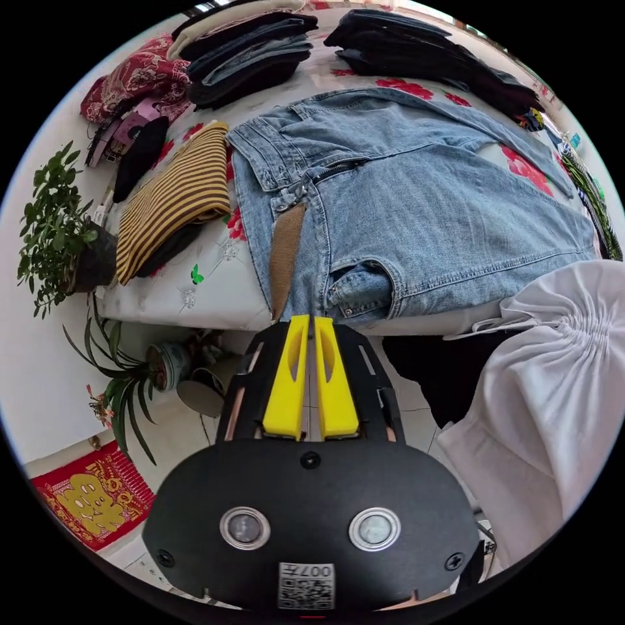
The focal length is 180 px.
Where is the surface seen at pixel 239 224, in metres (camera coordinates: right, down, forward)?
(-0.158, -0.189, 0.331)

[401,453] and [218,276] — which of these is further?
[218,276]

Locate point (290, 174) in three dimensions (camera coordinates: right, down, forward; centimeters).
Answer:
(-5.4, -29.1, 30.6)

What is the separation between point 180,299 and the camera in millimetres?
365

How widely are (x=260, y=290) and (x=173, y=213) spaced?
0.256 meters

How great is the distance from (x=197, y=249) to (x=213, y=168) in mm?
187

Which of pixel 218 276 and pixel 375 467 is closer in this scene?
pixel 375 467

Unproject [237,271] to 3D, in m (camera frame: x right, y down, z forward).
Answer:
(-0.154, -0.089, 0.334)

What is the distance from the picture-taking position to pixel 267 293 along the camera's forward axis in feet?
1.056

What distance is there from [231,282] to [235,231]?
4.24 inches

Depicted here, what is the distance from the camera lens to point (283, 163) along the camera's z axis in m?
0.303

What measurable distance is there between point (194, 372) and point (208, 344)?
31.9 centimetres

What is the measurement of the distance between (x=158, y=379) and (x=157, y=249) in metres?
0.981

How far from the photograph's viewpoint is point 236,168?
1.057 feet

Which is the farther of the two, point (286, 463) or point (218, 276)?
point (218, 276)

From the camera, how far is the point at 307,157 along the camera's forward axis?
29.4 cm

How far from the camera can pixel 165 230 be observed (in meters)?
0.281

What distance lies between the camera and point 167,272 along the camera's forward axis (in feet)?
1.211

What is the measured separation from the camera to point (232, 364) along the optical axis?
1.162 metres

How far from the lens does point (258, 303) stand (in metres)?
0.338

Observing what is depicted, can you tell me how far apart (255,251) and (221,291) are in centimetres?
11.5
